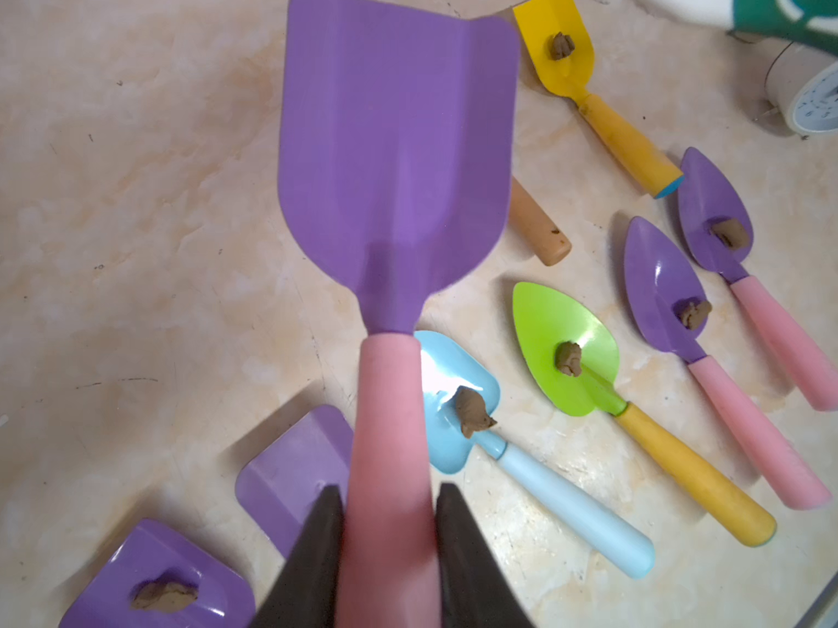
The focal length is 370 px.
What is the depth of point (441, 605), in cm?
6.1
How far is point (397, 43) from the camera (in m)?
0.115
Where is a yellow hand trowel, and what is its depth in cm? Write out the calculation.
Location: (552, 27)
Edges: (532, 0), (655, 197)
Size in the image = √((655 - 532)² + (197 - 0)²) = 232 px
Physical size ≈ 19.8 cm
Depth = focal length · physical size / size in the image = 370 · 19.8 / 232 = 31.6 cm
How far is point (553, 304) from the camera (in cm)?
27.5
